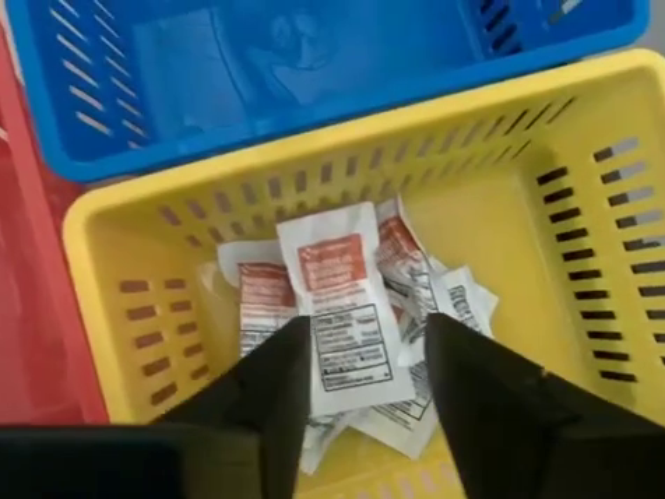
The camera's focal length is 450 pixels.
Centering the claw on the yellow tray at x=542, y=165 means moving it 0.065 m to the right and 0.030 m up.
The left-right offset of the white packet at x=329, y=239 with respect to the end effector is 0.009 m to the left.
The camera sees the yellow tray at a depth of 0.154 m.
